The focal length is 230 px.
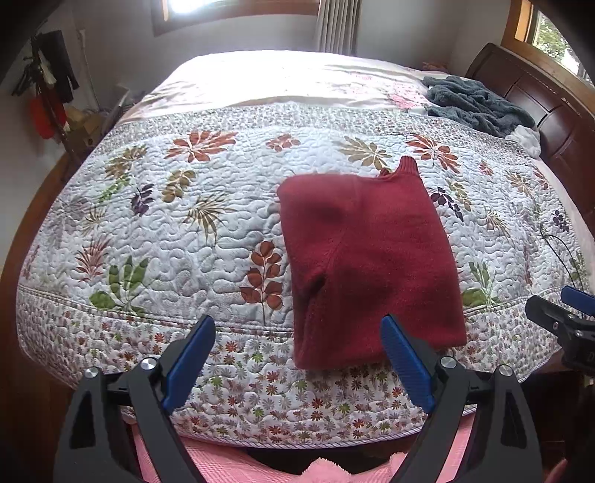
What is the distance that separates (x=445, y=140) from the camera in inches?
20.59

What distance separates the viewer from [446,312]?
235mm

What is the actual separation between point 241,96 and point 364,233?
71.1 centimetres

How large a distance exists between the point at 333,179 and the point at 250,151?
0.218 meters

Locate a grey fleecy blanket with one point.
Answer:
[476,104]

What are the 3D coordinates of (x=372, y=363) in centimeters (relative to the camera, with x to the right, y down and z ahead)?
(8.3, 12.3, 22.4)

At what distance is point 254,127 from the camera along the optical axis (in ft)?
1.654

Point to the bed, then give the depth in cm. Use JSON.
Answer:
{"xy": [112, 334], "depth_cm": 22.0}

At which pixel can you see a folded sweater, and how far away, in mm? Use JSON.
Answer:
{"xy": [368, 268], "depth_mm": 253}

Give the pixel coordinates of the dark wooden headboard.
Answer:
[550,112]

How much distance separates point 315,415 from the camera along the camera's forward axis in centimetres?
20.9

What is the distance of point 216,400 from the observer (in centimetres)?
21.0

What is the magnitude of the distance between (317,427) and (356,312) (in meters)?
0.143

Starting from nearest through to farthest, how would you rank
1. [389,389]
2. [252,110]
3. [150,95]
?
1. [389,389]
2. [252,110]
3. [150,95]

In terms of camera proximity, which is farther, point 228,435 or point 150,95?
point 150,95

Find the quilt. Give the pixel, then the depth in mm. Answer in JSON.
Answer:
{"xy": [179, 230], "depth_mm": 314}

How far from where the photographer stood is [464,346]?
0.245 metres

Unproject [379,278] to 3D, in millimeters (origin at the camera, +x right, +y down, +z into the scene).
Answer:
(94, 29, 250)

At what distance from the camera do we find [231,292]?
27.6 centimetres

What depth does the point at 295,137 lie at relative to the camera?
477 mm

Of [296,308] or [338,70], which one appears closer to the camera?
[296,308]

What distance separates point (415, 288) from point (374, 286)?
54 mm
